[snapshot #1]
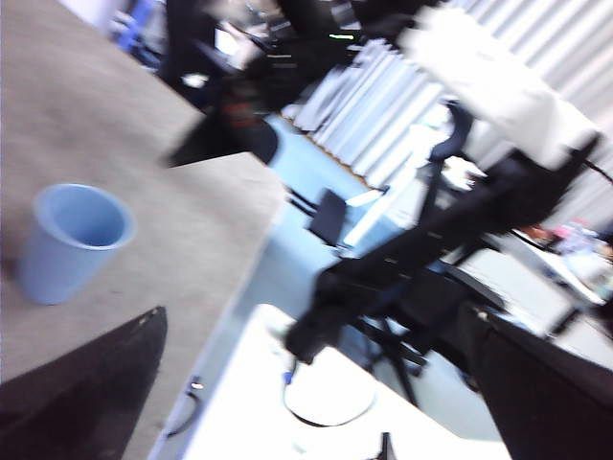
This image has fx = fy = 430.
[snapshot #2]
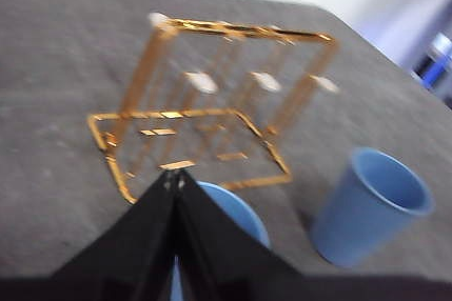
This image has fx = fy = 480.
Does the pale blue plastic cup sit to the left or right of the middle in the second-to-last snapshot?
Left
